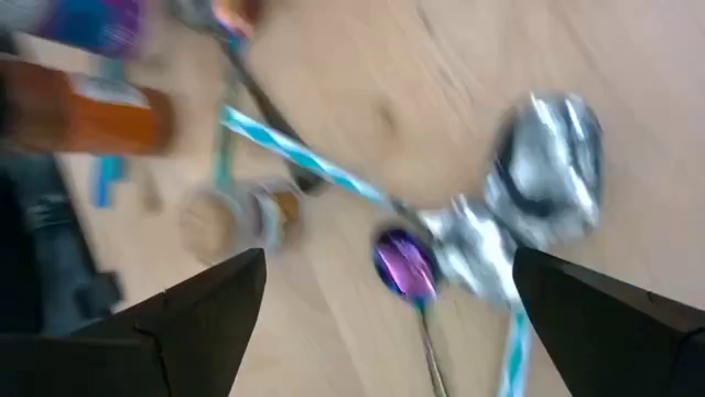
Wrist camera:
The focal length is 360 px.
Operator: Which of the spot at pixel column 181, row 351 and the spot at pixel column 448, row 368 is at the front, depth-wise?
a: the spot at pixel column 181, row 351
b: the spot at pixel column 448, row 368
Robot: a
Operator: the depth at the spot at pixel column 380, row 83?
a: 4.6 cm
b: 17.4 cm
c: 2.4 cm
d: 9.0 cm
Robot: b
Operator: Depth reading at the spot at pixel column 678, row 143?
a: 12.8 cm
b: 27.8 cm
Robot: a
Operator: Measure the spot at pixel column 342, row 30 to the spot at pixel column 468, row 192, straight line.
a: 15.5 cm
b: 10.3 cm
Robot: b
